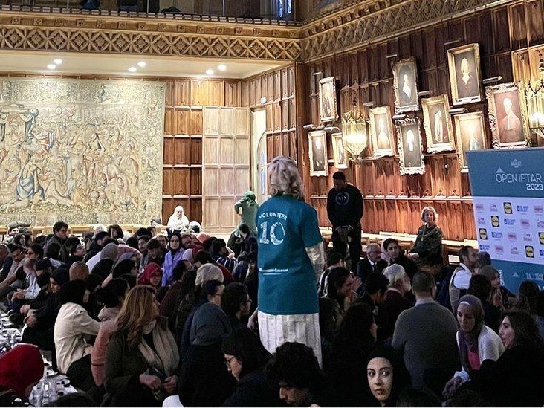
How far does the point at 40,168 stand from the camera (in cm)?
1605

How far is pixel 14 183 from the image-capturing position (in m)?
15.9

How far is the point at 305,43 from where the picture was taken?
15.0 meters

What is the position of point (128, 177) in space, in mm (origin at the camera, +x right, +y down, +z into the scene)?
(-4381, -815, 16782)

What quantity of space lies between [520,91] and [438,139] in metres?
2.10

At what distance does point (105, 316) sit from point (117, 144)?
12990 millimetres

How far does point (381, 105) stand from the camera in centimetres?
1261

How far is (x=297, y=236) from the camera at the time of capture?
4014 millimetres

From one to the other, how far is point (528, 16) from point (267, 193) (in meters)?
8.93

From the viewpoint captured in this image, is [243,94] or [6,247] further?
[243,94]

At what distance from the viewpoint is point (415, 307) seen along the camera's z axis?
411cm

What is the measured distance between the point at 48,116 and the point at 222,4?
6.07m

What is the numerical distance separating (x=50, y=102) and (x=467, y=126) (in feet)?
39.0

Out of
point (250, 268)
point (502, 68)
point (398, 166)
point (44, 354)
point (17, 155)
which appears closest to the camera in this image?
point (44, 354)

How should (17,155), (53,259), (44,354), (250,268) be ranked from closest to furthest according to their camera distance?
(44,354)
(250,268)
(53,259)
(17,155)

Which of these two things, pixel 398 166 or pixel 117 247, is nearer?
pixel 117 247

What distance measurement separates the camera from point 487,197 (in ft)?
29.4

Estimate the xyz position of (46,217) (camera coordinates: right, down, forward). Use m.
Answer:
(-6.59, 0.39, 16.07)

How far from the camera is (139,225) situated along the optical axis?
16.6m

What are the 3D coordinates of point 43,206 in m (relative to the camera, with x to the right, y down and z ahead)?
(-6.66, 0.09, 16.04)

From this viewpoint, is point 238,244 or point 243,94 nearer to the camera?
point 238,244

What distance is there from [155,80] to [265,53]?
4.13 metres

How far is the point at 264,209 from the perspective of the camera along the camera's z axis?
4.19 meters
